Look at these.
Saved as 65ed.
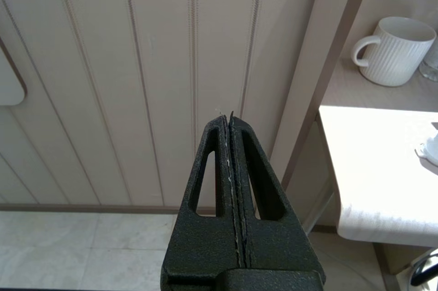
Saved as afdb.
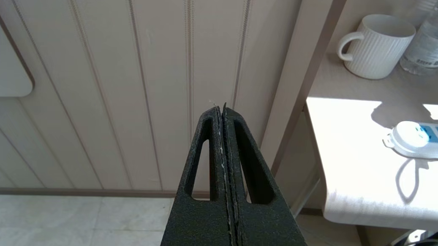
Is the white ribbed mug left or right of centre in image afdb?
right
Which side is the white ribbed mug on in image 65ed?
right
